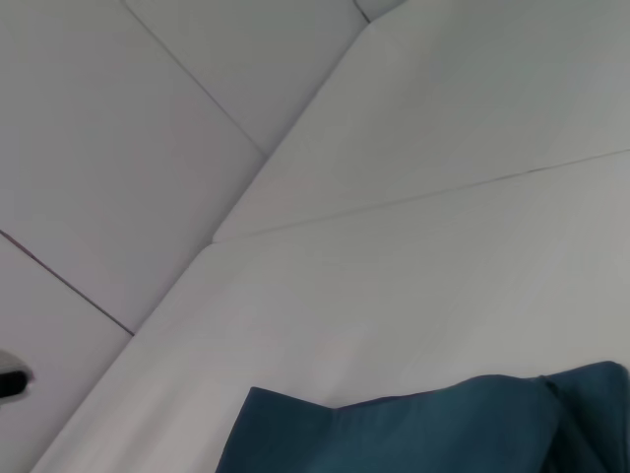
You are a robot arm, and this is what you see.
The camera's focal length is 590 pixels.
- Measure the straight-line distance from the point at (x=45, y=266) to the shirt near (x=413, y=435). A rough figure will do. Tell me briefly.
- The distance from the point at (x=45, y=266) to the shirt near (x=413, y=435) is 25 inches.
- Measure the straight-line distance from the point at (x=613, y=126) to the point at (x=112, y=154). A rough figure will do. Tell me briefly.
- The distance from the point at (x=613, y=126) to the point at (x=112, y=154) is 27 inches.
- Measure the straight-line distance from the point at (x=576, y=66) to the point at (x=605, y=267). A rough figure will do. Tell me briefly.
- The distance from the point at (x=576, y=66) to the point at (x=605, y=267) is 10 inches.
